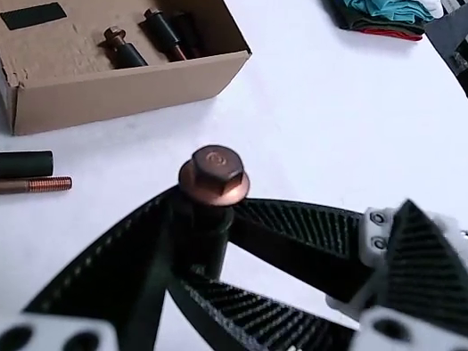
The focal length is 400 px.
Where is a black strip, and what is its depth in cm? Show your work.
Position in the image: (19, 19)
Edges: (4, 22), (63, 10)
Size in the image = √((63 - 4)² + (22 - 10)²) = 60 px
Physical size ≈ 5.0 cm
Depth = focal length · physical size / size in the image = 400 · 5.0 / 60 = 33.3 cm
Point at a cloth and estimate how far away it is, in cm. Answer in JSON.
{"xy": [398, 10], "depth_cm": 55.4}
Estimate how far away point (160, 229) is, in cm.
11.1
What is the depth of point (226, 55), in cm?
32.8
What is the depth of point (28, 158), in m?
0.267
